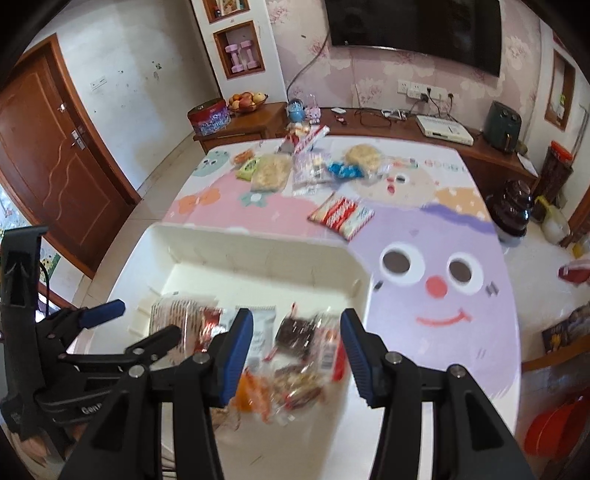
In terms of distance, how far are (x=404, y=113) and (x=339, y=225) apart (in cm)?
132.9

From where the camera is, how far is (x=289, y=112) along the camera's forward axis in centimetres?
123.1

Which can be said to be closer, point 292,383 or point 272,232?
point 292,383

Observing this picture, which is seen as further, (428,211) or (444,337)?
(428,211)

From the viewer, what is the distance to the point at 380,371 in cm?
6.7

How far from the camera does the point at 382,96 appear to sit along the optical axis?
1.180m

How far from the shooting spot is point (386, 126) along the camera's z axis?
110.5 cm

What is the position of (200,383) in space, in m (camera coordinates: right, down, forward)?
(-0.031, 0.047, 0.059)

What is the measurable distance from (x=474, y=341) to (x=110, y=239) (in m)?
2.378

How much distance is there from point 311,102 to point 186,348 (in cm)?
145.1

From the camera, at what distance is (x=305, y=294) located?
0.908 ft

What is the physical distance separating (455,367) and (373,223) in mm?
286

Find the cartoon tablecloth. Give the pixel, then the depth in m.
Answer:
[436, 259], 0.273 m

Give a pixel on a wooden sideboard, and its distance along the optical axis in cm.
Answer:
(258, 125), 107.1 cm

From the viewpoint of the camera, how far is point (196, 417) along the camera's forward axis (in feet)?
0.143

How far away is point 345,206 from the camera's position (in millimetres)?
339

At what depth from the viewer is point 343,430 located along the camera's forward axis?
0.563 feet

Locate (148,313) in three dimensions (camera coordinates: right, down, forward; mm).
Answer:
(-229, 111, 286)

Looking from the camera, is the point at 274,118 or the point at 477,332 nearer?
the point at 477,332
